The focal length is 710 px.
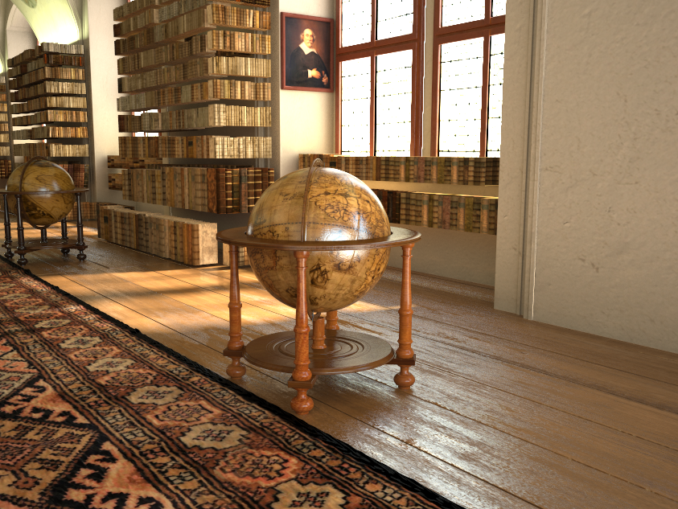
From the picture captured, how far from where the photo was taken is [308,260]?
13.3ft

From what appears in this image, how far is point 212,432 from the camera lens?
371 cm

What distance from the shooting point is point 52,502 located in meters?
2.93

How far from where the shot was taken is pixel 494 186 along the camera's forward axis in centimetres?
795

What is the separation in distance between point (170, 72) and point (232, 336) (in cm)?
653

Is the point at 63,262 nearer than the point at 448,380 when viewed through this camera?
No

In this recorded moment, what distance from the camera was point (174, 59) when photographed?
10.0 m

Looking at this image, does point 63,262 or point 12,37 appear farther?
point 12,37

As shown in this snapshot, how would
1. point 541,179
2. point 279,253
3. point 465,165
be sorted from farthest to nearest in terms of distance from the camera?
1. point 465,165
2. point 541,179
3. point 279,253

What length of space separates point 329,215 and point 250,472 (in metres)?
1.51

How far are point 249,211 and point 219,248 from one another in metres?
1.84

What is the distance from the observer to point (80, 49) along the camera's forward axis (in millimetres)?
15528

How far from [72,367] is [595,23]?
471 cm

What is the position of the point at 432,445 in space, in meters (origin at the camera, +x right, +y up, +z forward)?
(0.48, -0.97, 3.64)

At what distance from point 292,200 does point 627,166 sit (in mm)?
2914

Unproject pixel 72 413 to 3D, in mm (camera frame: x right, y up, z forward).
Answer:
(-1496, -895, 3948)

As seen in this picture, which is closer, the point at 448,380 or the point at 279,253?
the point at 279,253

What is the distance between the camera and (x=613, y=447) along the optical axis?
3.65 meters

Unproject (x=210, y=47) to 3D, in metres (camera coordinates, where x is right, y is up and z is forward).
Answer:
(-1.63, 2.62, 9.04)

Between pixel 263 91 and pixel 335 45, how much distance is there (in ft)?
4.28

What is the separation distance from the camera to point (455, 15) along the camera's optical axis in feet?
26.8

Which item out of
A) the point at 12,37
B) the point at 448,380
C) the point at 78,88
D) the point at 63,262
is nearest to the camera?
the point at 448,380

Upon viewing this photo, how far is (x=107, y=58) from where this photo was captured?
1590cm
